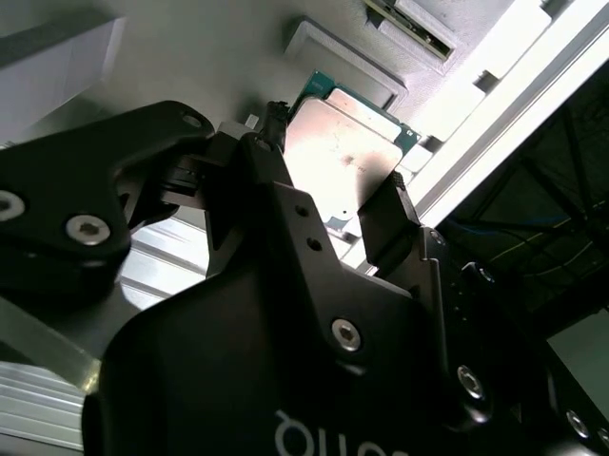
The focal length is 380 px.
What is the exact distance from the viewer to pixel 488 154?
0.21 metres

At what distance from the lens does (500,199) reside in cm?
119.3

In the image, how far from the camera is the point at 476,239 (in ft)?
4.24

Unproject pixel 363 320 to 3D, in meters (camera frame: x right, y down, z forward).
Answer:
(0.012, 0.018, 0.074)

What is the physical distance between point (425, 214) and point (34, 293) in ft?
0.70

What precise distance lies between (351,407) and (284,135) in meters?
0.09

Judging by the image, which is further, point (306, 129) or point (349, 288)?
point (306, 129)

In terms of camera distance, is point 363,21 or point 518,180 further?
point 518,180

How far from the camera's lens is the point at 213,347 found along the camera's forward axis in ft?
0.21

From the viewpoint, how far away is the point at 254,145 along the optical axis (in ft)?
0.36

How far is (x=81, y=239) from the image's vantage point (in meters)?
0.06

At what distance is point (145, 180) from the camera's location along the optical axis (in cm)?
9.6

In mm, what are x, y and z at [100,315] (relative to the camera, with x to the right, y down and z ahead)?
(-35, 15, 64)

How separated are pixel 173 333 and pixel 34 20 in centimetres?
18.4

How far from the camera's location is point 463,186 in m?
0.22

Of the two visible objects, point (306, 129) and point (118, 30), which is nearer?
point (306, 129)

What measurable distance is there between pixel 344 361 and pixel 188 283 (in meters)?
0.24
